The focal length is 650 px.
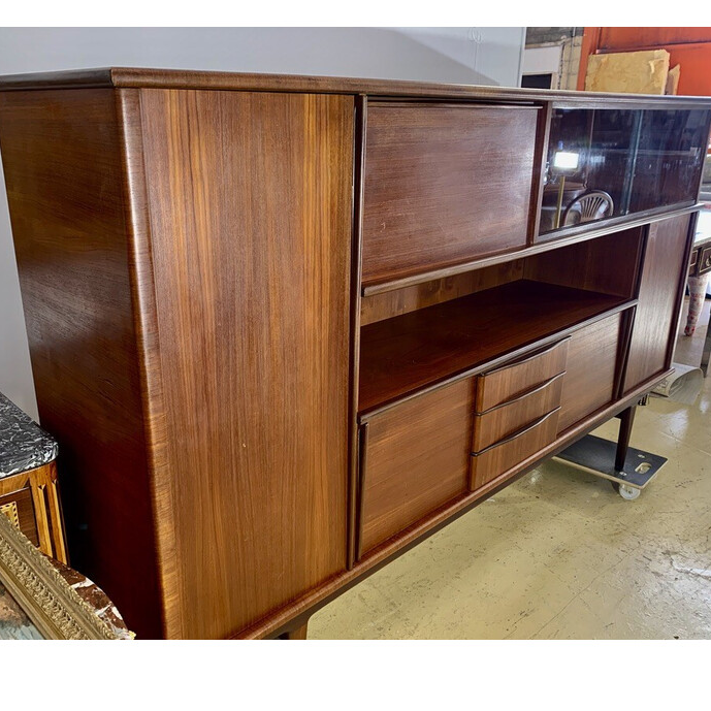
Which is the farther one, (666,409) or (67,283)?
(666,409)

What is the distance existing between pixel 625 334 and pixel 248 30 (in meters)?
1.43

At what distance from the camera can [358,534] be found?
1.26 m

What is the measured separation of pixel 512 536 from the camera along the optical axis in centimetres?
205

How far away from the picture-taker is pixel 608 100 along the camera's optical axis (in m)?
1.50

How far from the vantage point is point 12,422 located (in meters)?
1.15

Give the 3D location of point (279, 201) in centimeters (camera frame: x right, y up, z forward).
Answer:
(-11, 22, 92)

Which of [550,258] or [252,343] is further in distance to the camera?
[550,258]

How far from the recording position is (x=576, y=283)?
2096 millimetres

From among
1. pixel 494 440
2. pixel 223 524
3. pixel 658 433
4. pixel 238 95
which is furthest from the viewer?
pixel 658 433

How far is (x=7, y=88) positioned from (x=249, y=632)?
3.09ft

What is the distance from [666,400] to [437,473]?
203cm

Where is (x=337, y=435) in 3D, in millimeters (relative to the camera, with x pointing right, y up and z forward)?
(-31, -141, 1147)

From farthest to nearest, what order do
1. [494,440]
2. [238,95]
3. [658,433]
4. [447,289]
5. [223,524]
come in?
[658,433]
[447,289]
[494,440]
[223,524]
[238,95]

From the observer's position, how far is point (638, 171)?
5.96ft

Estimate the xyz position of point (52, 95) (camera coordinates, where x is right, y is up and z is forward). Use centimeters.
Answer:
(-41, 35, 87)

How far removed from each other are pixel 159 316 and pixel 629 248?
5.12 feet

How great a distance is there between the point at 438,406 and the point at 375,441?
19 centimetres

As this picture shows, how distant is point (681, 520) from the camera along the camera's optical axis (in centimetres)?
214

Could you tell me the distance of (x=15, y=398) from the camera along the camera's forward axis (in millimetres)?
1621

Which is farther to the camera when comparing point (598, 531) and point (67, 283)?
point (598, 531)

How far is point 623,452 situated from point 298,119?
182 centimetres

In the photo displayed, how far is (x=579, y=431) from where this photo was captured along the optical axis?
1904 mm
